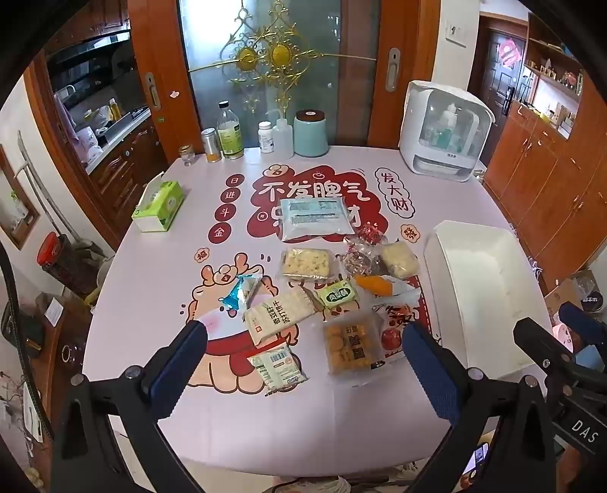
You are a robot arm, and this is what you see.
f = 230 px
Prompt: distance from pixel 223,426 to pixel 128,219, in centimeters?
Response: 153.9 cm.

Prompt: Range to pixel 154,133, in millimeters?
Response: 1438 mm.

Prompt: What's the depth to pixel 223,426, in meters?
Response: 0.277 m.

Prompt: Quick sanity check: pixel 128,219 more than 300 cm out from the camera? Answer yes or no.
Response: No.

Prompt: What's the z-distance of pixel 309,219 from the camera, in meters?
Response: 0.482 m.

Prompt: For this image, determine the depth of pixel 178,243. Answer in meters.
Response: 0.492 m.

